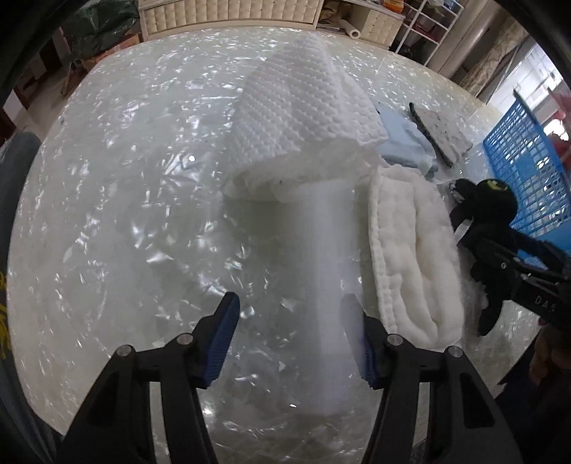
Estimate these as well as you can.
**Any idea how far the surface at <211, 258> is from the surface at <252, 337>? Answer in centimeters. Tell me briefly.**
5.2 cm

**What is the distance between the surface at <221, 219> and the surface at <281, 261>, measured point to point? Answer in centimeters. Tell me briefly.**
4.6 cm or so.

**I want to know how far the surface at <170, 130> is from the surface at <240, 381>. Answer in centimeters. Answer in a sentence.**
I get 19.4 cm.

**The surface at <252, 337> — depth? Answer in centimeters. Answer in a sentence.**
It's 11.6 cm away.

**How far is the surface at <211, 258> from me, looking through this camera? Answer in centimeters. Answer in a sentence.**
The depth is 12.6 cm.

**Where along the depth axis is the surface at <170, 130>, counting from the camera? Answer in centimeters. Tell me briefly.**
Looks like 14.7 cm.

